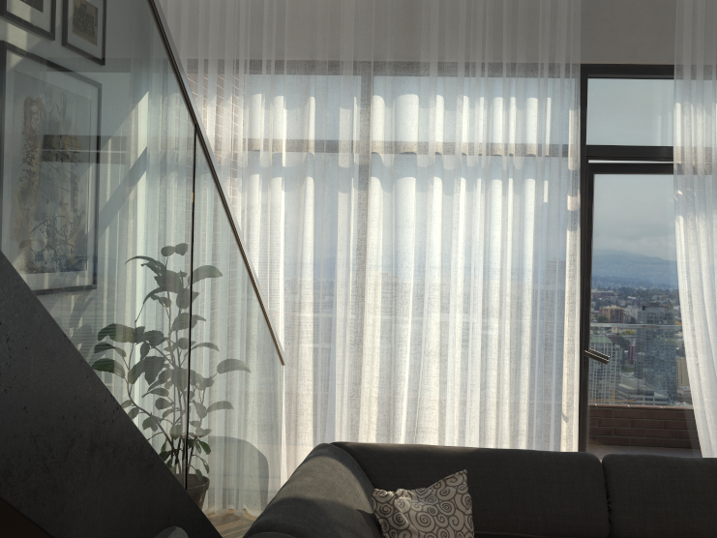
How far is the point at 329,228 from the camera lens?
466 cm

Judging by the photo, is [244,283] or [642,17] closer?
[244,283]

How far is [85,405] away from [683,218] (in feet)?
11.9

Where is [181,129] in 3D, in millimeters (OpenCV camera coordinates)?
(-403, -320, 1979)

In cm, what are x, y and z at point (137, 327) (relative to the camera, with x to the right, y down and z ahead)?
(-44, 12, 177)

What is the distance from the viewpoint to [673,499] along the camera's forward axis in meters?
2.80

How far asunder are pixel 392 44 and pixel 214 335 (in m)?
2.65

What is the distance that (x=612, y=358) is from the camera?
483cm

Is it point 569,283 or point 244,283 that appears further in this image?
point 569,283

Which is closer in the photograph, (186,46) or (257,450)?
(257,450)

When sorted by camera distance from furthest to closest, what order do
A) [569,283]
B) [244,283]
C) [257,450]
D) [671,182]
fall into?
1. [671,182]
2. [569,283]
3. [257,450]
4. [244,283]

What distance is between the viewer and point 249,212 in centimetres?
473

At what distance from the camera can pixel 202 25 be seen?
4.60 meters

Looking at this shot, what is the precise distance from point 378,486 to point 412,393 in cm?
160

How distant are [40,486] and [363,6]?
12.0ft

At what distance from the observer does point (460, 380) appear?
4504 millimetres

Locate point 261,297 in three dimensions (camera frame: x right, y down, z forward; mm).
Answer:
(-306, 90, 2755)

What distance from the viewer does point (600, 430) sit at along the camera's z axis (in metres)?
4.86

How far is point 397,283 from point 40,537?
3346mm

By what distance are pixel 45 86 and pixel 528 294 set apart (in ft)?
11.6

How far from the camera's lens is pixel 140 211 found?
1.76 meters

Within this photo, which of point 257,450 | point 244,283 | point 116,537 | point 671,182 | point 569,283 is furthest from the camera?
point 671,182

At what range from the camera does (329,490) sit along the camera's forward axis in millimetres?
2578
